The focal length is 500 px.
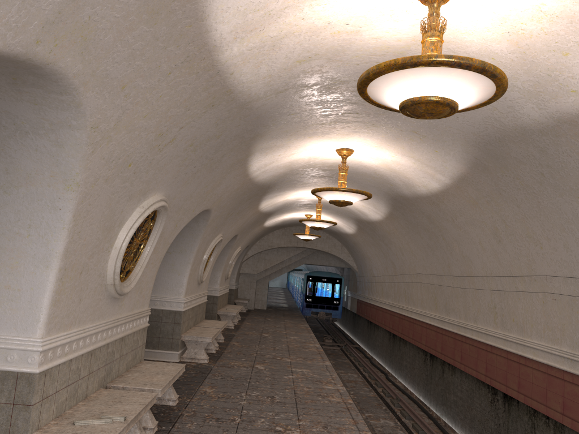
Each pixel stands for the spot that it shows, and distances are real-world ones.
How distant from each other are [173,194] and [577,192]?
4.55 meters

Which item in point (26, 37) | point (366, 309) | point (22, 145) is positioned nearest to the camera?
point (26, 37)

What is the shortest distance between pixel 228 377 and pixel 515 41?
693 centimetres

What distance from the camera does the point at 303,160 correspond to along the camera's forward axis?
8.97 meters

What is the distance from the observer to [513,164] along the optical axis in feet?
19.8

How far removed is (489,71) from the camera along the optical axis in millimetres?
3075

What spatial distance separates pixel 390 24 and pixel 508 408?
6704 mm

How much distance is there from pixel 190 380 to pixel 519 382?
5170 mm

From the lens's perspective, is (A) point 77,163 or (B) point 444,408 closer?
(A) point 77,163

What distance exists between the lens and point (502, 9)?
370 cm

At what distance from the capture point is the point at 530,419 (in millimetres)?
7409

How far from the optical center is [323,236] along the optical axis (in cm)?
2265

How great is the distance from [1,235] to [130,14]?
7.07 feet

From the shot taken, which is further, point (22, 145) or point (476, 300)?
point (476, 300)

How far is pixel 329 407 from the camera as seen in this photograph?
7369mm

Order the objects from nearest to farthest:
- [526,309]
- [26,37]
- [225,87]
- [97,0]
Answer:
[26,37], [97,0], [225,87], [526,309]

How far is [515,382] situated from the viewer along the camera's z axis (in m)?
7.74

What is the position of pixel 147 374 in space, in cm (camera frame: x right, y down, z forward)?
(-176, 195, 621)

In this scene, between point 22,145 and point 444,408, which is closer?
point 22,145

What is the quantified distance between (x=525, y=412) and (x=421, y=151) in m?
4.23

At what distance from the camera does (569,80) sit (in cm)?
419

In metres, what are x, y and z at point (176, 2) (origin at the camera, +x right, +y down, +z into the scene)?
(-0.65, -1.25, 2.92)

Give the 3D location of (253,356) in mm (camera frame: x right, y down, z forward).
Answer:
(-784, 3077, 11045)
